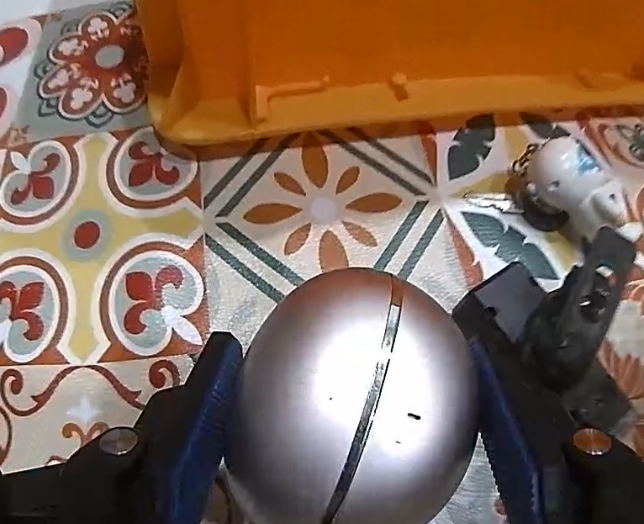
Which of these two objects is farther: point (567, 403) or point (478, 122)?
point (478, 122)

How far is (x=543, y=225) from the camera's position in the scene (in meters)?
0.196

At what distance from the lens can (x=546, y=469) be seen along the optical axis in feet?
0.242

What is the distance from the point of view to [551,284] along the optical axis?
0.184 meters

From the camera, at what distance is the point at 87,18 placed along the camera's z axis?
23.8 cm

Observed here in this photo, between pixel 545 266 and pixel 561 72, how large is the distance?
0.317 feet

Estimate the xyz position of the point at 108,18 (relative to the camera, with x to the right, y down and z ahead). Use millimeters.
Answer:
(-117, -127, 239)

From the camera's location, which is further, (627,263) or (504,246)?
(504,246)

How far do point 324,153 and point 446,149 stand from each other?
2.06 inches

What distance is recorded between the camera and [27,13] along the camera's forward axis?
241mm

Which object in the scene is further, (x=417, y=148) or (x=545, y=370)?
(x=417, y=148)

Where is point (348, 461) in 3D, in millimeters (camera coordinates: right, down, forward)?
(4, 37, 91)

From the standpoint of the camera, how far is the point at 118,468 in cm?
7.5

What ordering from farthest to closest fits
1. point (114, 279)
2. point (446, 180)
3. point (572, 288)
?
point (446, 180) > point (114, 279) > point (572, 288)

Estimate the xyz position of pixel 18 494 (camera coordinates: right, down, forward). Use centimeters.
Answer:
(-5.2, 4.1, 7.1)

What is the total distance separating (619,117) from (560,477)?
22.2cm

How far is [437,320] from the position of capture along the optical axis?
0.108 metres

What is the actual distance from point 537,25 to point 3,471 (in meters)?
0.261

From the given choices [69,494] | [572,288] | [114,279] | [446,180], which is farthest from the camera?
[446,180]

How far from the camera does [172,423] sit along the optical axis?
0.286 ft

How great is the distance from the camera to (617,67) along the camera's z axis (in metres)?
0.213

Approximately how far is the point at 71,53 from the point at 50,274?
4.85 inches

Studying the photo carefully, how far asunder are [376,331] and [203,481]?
44mm
